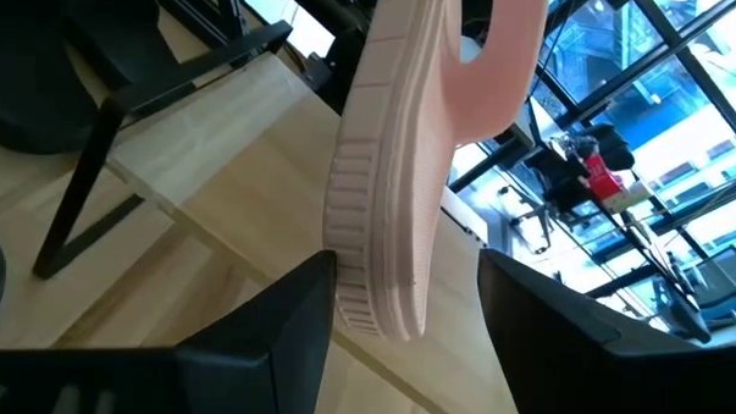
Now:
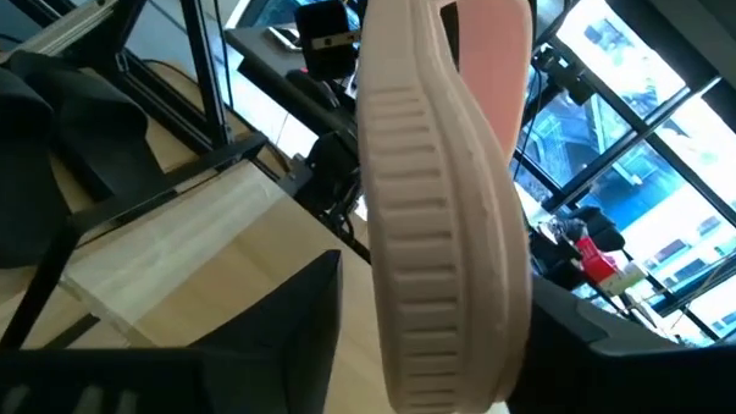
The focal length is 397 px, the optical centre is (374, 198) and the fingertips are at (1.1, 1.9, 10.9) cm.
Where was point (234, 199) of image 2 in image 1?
[261, 92]
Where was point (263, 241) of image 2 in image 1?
[290, 134]
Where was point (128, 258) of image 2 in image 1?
[167, 143]
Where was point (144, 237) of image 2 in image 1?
[179, 124]
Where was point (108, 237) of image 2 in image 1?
[144, 122]
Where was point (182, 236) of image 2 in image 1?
[215, 125]
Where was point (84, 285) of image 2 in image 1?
[129, 167]
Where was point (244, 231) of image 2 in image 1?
[272, 125]
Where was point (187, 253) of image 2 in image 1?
[222, 141]
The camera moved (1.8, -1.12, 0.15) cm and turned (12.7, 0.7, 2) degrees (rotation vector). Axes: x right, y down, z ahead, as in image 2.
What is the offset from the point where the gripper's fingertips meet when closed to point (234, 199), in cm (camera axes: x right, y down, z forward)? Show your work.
In image 1: (261, 92)
Lens distortion: small
Corrected for the turn = (261, 92) rotated by (-12.7, -0.7, -2) degrees = (257, 186)
Shift in x = 257 - 234 = 23 px
Pixels from centre = 257 - 374 = -117 px
Depth = (focal length · move right - pixels from centre · move ahead) / shift = (397 · 1.8 - (-117) · 0.15) / 23 = (714.6 - (-17.55)) / 23 = 732.15 / 23 = 31.8 cm
Right of the camera = (x - centre x) · depth / focal length = (234 - 374) · 31.8 / 397 = -11.2 cm
Down from the camera = (y - centre y) · depth / focal length = (199 - 198) · 31.8 / 397 = 0.1 cm
From the fingertips = (right, down, depth) - fingertips = (-11.2, 0.1, 31.8) - (1.1, 1.9, 10.9) = (-12.3, -1.8, 20.9) cm
Is that point where the fingertips would close? no
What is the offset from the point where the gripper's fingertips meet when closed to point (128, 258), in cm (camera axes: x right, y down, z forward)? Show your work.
In image 1: (167, 143)
Lens distortion: small
Corrected for the turn = (167, 143) rotated by (-12.7, -0.7, -2) degrees = (161, 239)
Shift in x = 161 - 128 = 33 px
Pixels from centre = 161 - 374 = -213 px
Depth = (focal length · move right - pixels from centre · move ahead) / shift = (397 · 1.8 - (-213) · 0.15) / 33 = (714.6 - (-31.95)) / 33 = 746.55 / 33 = 22.6 cm
Right of the camera ≈ -14.2 cm
Down from the camera ≈ 3.4 cm
From the fingertips = (right, down, depth) - fingertips = (-14.2, 3.4, 22.6) - (1.1, 1.9, 10.9) = (-15.3, 1.5, 11.7) cm
Is that point where the fingertips would close? no
